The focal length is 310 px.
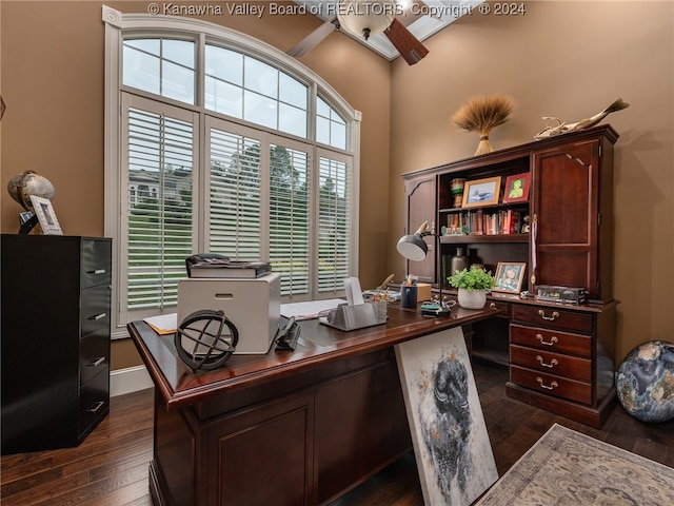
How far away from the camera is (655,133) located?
96.3 inches

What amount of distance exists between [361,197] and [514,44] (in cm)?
235

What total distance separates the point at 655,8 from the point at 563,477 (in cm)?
350

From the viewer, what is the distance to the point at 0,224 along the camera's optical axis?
2.12 meters

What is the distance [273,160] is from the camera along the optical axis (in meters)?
3.40

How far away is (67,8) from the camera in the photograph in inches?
92.4

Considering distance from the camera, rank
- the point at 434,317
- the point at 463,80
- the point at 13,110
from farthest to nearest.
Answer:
the point at 463,80
the point at 13,110
the point at 434,317

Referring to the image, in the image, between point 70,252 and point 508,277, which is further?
point 508,277

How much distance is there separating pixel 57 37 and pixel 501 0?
418 cm

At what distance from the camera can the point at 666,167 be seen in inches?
94.4

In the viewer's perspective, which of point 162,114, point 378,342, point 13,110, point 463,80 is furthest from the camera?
point 463,80

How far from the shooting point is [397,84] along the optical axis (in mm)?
4488

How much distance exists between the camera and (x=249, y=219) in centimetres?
320

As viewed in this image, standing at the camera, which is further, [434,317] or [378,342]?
[434,317]

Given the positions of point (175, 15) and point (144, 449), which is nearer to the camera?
point (144, 449)

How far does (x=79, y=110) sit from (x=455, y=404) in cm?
333

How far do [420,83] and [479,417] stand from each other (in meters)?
4.04

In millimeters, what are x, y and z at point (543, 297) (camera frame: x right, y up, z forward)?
(1685, -365, 2508)

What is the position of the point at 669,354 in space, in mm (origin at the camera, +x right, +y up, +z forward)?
(2379, -728, 2205)

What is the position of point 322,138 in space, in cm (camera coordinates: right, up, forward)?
(-18, 146, 393)

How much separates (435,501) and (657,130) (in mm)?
3142

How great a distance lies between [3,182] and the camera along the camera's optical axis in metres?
2.13

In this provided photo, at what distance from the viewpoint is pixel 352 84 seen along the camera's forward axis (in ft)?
13.7
